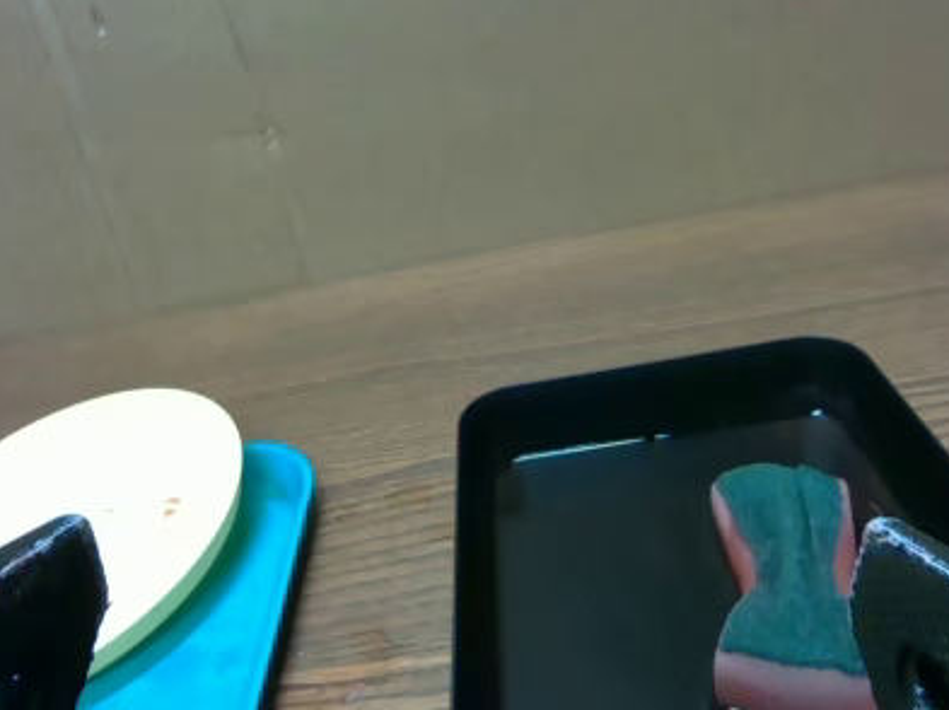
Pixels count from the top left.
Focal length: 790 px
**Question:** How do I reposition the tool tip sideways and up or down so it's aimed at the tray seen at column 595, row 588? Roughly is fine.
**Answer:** 2 inches to the right and 7 inches down

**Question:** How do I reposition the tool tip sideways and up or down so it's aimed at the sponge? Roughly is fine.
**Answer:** 4 inches to the right and 5 inches down

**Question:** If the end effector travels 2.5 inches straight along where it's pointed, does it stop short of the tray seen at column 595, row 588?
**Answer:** yes

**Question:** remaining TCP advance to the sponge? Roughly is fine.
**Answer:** 4 inches

